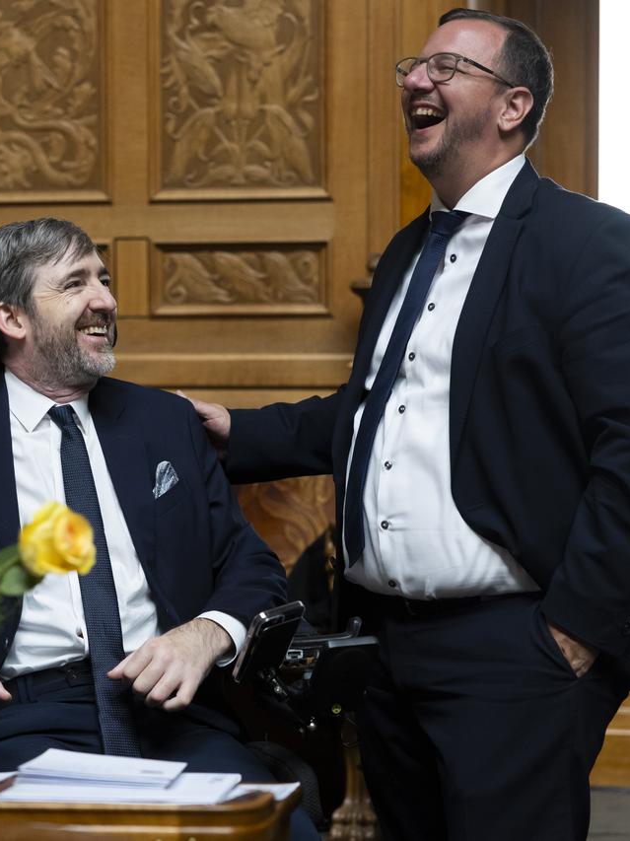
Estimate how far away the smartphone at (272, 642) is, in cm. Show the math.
Opposite edges: (289, 602), (250, 682)
Physical size across the line of sight ≈ 14.7 cm
Size in the image = sqrt((289 - 250)^2 + (682 - 602)^2) = 89 px
Focal length ≈ 1400 px
Distance from the camera = focal length * physical size / size in the image = 1400 * 14.7 / 89 = 231.2 cm
